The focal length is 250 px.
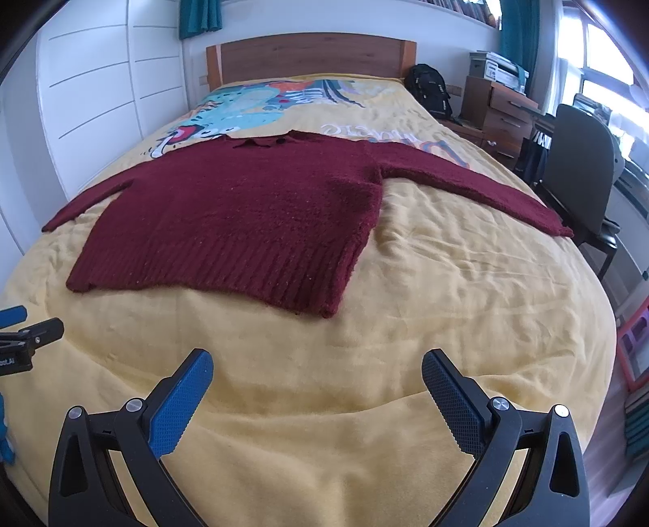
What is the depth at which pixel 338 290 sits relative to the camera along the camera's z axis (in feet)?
0.780

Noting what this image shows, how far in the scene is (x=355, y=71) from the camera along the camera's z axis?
53.48 inches

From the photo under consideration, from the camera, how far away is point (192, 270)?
0.254m

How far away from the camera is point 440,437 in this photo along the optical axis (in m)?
0.148

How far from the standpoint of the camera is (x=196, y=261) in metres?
0.262

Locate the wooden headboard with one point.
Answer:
(308,57)

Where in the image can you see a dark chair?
(584, 162)

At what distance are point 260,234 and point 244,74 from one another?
1917 mm

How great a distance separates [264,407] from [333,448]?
63mm

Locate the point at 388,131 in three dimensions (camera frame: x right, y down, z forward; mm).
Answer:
(201, -417, 620)

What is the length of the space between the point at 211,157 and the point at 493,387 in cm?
58.4

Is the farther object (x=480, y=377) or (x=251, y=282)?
(x=251, y=282)

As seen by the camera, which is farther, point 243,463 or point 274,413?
point 274,413

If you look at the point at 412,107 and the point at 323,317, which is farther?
the point at 412,107

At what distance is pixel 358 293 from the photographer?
0.795 ft

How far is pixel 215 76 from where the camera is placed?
1.373m

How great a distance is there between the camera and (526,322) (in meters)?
0.201

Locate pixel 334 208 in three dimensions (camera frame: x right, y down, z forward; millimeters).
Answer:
(20, -86, 313)

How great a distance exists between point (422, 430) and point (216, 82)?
7.418ft
